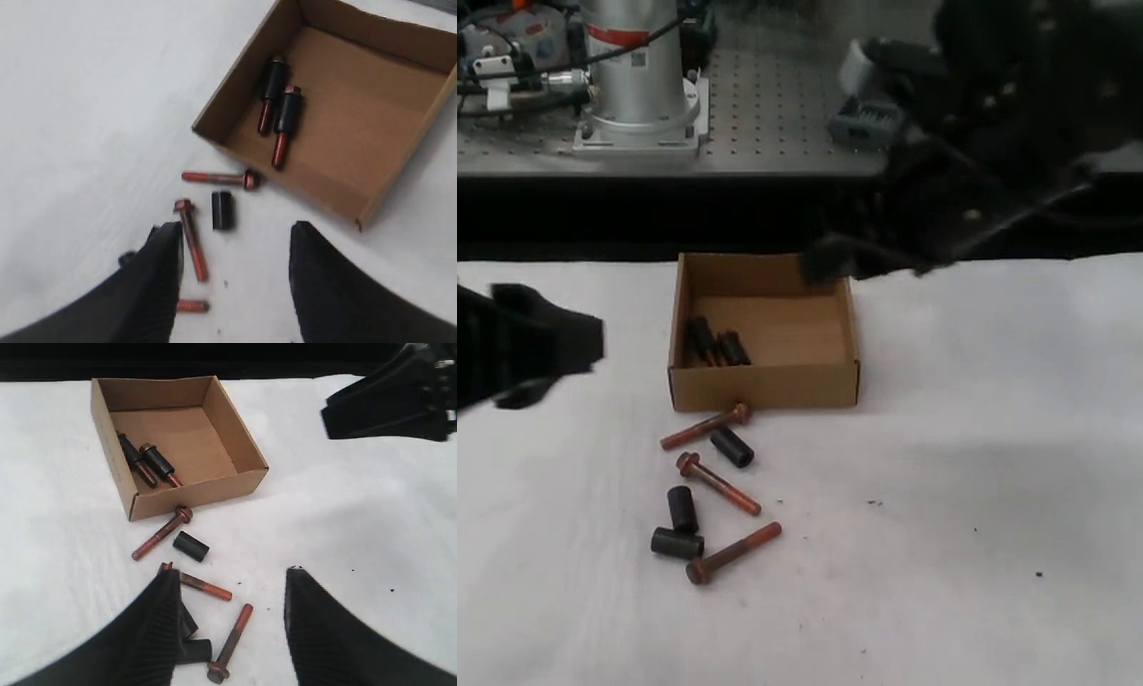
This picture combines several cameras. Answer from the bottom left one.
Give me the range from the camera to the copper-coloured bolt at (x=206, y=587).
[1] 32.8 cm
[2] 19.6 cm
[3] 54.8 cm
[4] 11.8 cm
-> [1]
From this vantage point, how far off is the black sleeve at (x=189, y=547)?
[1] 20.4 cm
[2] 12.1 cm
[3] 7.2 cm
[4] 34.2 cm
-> [4]
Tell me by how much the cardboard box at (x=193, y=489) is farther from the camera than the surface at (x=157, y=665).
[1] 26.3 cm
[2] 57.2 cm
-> [1]
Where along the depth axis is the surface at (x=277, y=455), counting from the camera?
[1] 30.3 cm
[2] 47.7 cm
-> [2]
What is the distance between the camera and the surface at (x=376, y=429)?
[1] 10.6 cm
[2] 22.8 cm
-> [2]
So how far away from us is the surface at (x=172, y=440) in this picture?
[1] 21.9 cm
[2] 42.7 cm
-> [2]
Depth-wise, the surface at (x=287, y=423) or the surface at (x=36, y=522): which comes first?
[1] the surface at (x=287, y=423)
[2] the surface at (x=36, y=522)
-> [2]
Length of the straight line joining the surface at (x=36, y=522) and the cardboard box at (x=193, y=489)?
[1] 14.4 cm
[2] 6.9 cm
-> [1]
